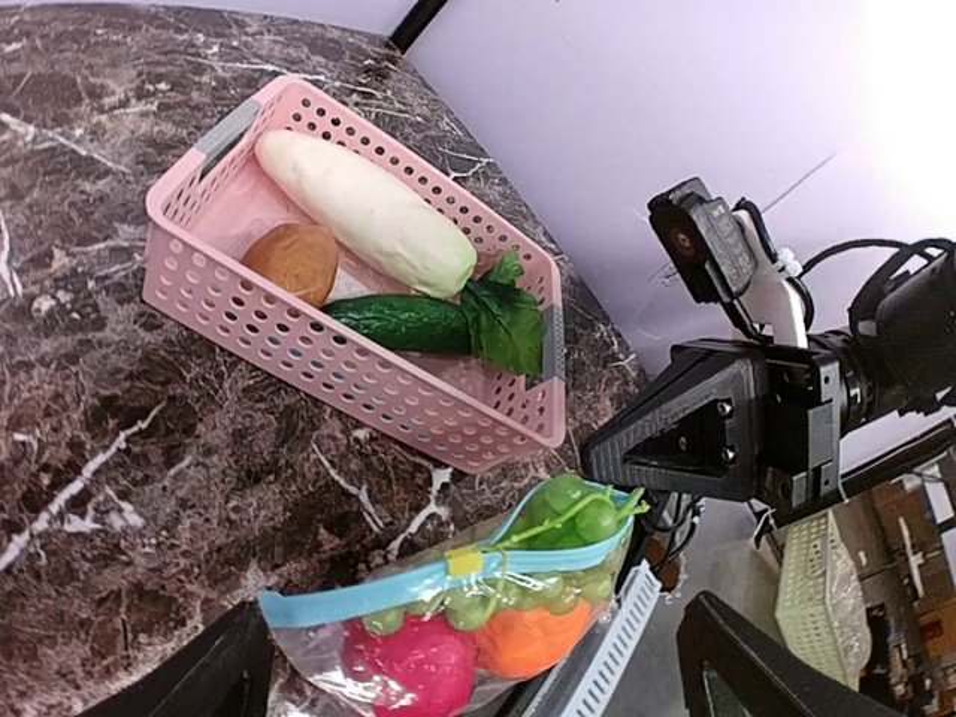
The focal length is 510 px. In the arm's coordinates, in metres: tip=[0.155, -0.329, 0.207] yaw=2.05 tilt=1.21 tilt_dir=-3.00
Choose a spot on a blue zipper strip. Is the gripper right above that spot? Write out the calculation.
Blue zipper strip: at (344, 604)
Where the gripper would land: (226, 653)
Gap right in the image ~ 0.022 m
Gap up in the image ~ 0.022 m
Image right, in the arm's axes = (cos(yaw), sin(yaw)) = (cos(2.05), sin(2.05)) = (-0.461, 0.887)
Image up, in the arm's axes = (-sin(yaw), cos(yaw)) = (-0.887, -0.461)
Move = gap right * image right + gap up * image up = 0.022 * (-0.461, 0.887) + 0.022 * (-0.887, -0.461) = (-0.030, 0.009) m
Target = tip + move = (0.155, -0.329) + (-0.030, 0.009) = (0.125, -0.320) m
Distance to move = sqrt((-0.030)**2 + 0.009**2) = 0.031 m
Lined up (within 0.02 m)? 0.031 >= 0.02, so no
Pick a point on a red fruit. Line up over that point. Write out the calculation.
Red fruit: at (420, 668)
Where the gripper would land: (226, 653)
Gap right in the image ~ 0.064 m
Gap up in the image ~ 0.000 m
Image right, in the arm's axes = (cos(yaw), sin(yaw)) = (cos(2.05), sin(2.05)) = (-0.461, 0.887)
Image up, in the arm's axes = (-sin(yaw), cos(yaw)) = (-0.887, -0.461)
Move = gap right * image right + gap up * image up = 0.064 * (-0.461, 0.887) + 0.000 * (-0.887, -0.461) = (-0.030, 0.057) m
Target = tip + move = (0.155, -0.329) + (-0.030, 0.057) = (0.125, -0.272) m
Distance to move = sqrt((-0.030)**2 + 0.057**2) = 0.064 m
Lined up already (within 0.02 m)? 0.064 >= 0.02, so no
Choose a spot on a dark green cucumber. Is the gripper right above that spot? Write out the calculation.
Dark green cucumber: at (423, 324)
Where the gripper would land: (226, 653)
Gap right in the image ~ 0.085 m
Gap up in the image ~ 0.238 m
Image right, in the arm's axes = (cos(yaw), sin(yaw)) = (cos(2.05), sin(2.05)) = (-0.461, 0.887)
Image up, in the arm's axes = (-sin(yaw), cos(yaw)) = (-0.887, -0.461)
Move = gap right * image right + gap up * image up = 0.085 * (-0.461, 0.887) + 0.238 * (-0.887, -0.461) = (-0.250, -0.034) m
Target = tip + move = (0.155, -0.329) + (-0.250, -0.034) = (-0.095, -0.363) m
Distance to move = sqrt((-0.250)**2 + (-0.034)**2) = 0.252 m
Lined up (within 0.02 m)? 0.252 >= 0.02, so no
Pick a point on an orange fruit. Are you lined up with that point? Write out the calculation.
Orange fruit: at (519, 643)
Where the gripper would land: (226, 653)
Gap right in the image ~ 0.120 m
Gap up in the image ~ 0.016 m
Image right, in the arm's axes = (cos(yaw), sin(yaw)) = (cos(2.05), sin(2.05)) = (-0.461, 0.887)
Image up, in the arm's axes = (-sin(yaw), cos(yaw)) = (-0.887, -0.461)
Move = gap right * image right + gap up * image up = 0.120 * (-0.461, 0.887) + 0.016 * (-0.887, -0.461) = (-0.070, 0.099) m
Target = tip + move = (0.155, -0.329) + (-0.070, 0.099) = (0.085, -0.230) m
Distance to move = sqrt((-0.070)**2 + 0.099**2) = 0.121 m
Lined up (within 0.02 m)? 0.121 >= 0.02, so no
